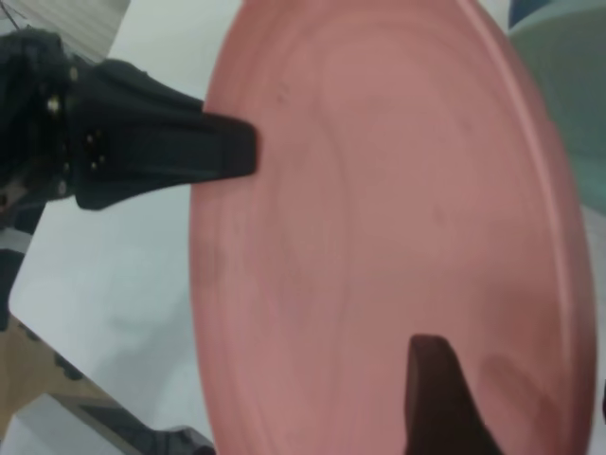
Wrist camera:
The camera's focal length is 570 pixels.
**Question:** The spot at <20, 422> to the spot at <59, 385>, how far? In inches, please.
**Answer:** 25 inches

**Question:** Along the viewing direction, how far away is the spot at <14, 366>? In inches, please.
**Answer:** 81 inches

**Question:** how far away is the spot at <117, 263> from the camera in this shot
In inches, please.
**Answer:** 25 inches

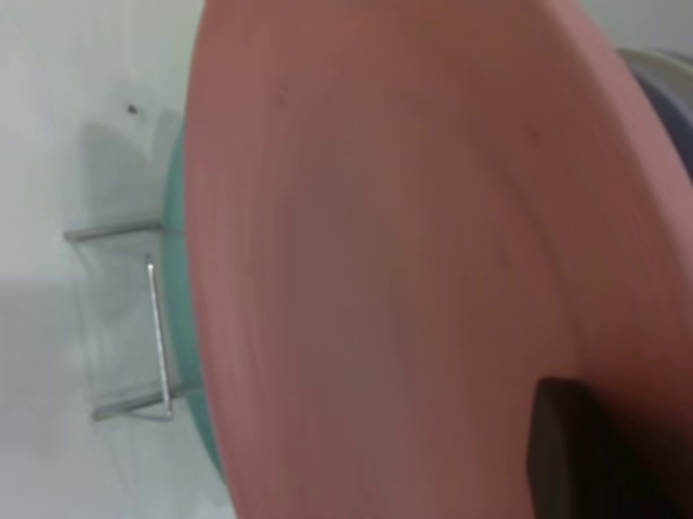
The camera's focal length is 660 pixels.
**Question:** The spot at <33, 503> to the spot at <56, 292>, how far? In inches, please.
**Answer:** 4 inches

**Question:** Along the viewing direction, how far away is the spot at <55, 461>? In inches, please.
**Answer:** 12 inches

**Question:** how far away is the spot at <33, 503> from the camera in this shot
In inches, please.
**Answer:** 12 inches

